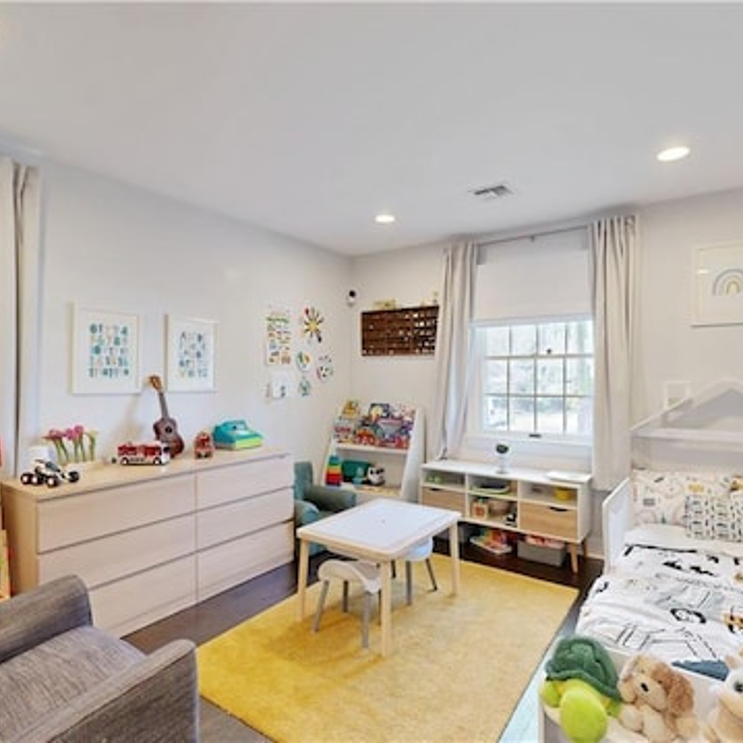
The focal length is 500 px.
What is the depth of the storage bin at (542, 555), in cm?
359.4
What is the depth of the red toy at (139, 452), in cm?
296.5
